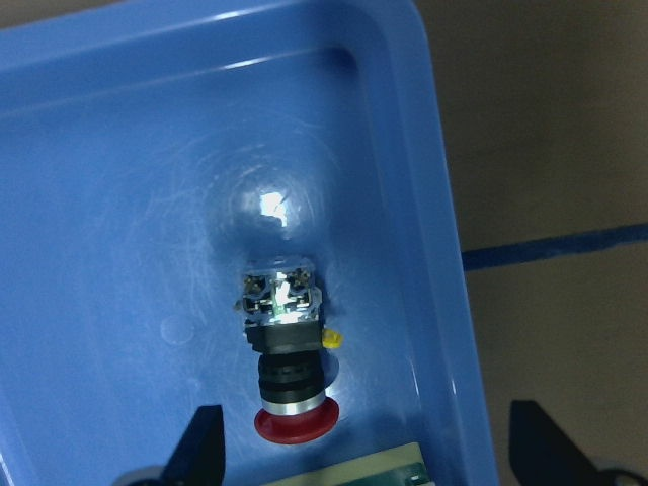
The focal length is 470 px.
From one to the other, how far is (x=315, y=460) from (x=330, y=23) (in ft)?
0.676

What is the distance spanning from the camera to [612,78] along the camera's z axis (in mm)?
205

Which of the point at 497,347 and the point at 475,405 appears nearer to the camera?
the point at 475,405

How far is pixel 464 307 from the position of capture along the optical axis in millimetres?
195

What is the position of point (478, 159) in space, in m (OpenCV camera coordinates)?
(0.068, -0.039, 0.212)

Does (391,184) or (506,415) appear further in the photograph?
(506,415)

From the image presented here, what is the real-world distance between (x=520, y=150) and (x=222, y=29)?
137 millimetres

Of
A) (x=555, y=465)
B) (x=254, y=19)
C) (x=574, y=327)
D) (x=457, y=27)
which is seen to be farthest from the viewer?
(x=574, y=327)

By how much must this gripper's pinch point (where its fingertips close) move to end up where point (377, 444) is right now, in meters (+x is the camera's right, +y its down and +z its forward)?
(0.013, 0.045, 0.080)

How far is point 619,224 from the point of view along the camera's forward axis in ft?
0.718

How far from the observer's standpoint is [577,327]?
0.229 metres

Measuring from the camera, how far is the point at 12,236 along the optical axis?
215 mm

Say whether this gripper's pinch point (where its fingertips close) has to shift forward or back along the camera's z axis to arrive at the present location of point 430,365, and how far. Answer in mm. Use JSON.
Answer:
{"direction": "forward", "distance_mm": 55}

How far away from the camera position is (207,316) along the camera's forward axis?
226mm

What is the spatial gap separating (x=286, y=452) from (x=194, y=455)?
13.6 cm

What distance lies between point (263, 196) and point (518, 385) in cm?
15.7

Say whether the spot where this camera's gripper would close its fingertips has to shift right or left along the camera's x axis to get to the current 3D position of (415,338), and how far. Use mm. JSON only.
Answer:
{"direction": "right", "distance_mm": 30}

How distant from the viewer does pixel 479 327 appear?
22.9 centimetres

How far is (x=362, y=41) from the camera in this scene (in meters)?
0.186

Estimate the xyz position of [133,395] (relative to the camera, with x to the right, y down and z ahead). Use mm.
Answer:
(-96, 75, 234)

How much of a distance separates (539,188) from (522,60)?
57 mm

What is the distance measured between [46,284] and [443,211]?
18.5cm

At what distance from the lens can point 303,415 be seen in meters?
0.204

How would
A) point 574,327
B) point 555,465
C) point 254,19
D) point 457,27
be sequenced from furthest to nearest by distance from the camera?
point 574,327 → point 457,27 → point 254,19 → point 555,465

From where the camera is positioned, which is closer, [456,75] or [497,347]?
[456,75]

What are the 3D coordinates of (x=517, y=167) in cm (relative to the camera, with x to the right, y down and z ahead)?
(8.7, -3.5, 21.3)

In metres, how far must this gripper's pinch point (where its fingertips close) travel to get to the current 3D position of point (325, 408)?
0.053
